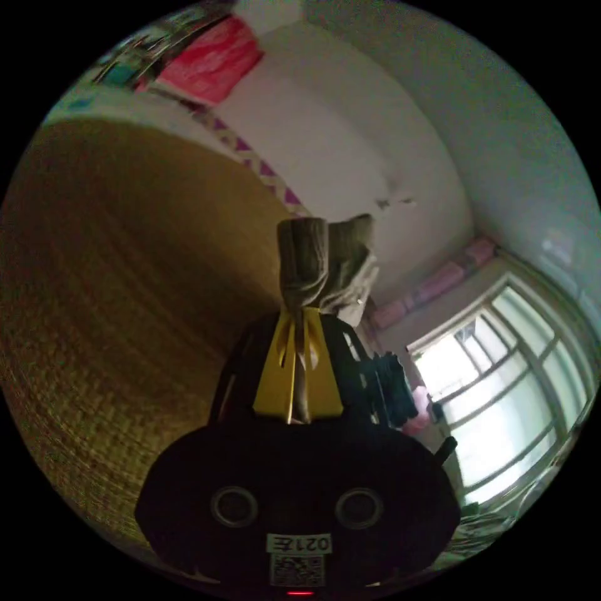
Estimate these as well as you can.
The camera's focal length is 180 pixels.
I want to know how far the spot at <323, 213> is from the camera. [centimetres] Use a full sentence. The spot at <323, 213> is at a depth of 166.9 centimetres.
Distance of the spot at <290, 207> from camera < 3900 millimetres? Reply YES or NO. YES
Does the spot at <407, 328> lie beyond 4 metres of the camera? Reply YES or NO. NO
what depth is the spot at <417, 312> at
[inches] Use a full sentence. Measured from the camera, the spot at <417, 312> is 78.9 inches away.
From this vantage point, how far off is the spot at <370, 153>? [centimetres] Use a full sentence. The camera is separated from the spot at <370, 153> by 127.9 centimetres.
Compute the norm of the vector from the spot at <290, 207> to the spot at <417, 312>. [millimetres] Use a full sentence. The straight-line distance between the spot at <290, 207> and the spot at <417, 312> is 1961 millimetres.
